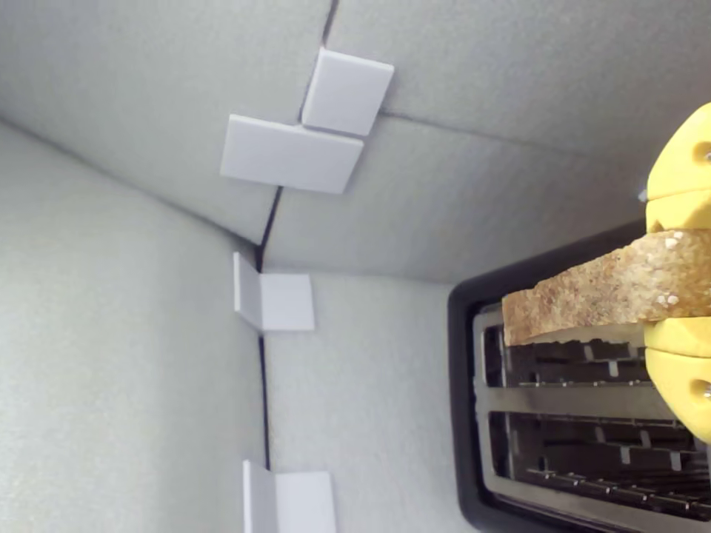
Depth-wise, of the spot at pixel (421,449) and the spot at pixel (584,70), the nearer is the spot at pixel (584,70).
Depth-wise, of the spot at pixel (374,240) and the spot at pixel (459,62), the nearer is the spot at pixel (459,62).
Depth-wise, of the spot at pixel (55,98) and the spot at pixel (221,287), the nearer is the spot at pixel (55,98).
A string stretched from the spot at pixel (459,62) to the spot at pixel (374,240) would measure 248 millimetres.
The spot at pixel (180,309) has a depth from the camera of 513 millimetres.
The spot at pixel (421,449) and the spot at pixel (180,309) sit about 293 millimetres from each other.
